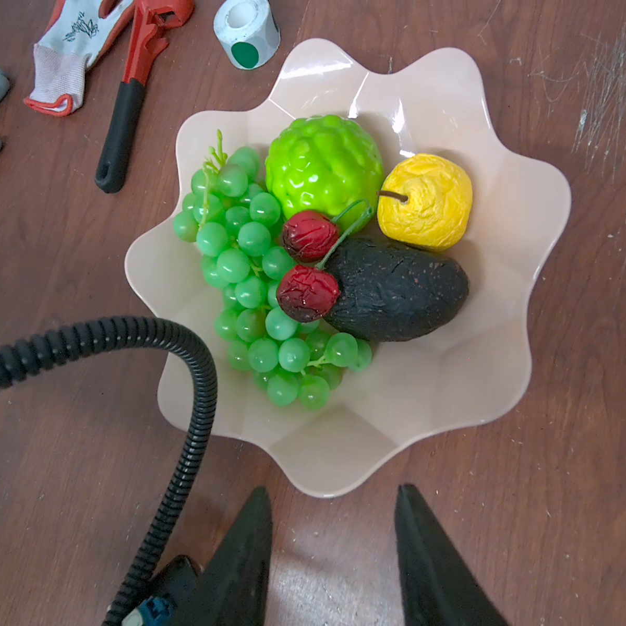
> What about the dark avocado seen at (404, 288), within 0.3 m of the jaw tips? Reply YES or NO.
YES
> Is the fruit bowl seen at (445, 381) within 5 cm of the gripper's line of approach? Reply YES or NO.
NO
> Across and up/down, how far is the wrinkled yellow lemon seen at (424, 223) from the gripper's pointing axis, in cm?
5.0 cm right, then 4.0 cm up
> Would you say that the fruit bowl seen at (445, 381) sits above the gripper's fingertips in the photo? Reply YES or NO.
YES
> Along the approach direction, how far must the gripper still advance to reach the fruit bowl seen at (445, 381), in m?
0.089 m
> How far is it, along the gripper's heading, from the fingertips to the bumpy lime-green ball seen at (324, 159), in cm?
14.4 cm
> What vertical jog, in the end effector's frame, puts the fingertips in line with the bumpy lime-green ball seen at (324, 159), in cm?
6.8 cm up
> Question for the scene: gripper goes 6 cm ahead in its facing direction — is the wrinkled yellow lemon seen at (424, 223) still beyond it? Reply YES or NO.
YES
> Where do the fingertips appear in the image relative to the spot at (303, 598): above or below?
above
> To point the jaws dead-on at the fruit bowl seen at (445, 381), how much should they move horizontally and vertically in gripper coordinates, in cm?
6.2 cm right, then 3.2 cm down
